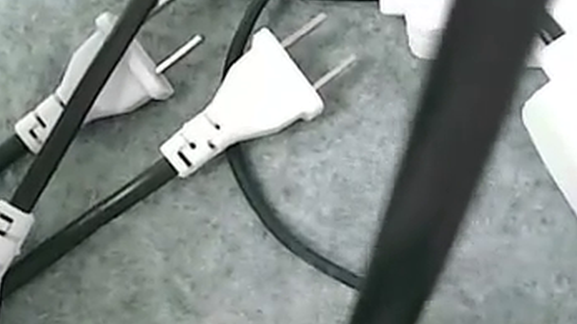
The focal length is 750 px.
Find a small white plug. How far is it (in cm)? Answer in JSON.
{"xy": [265, 93], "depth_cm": 18.9}
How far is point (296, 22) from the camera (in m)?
0.203
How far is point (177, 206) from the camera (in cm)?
19.4
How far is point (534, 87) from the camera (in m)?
0.193
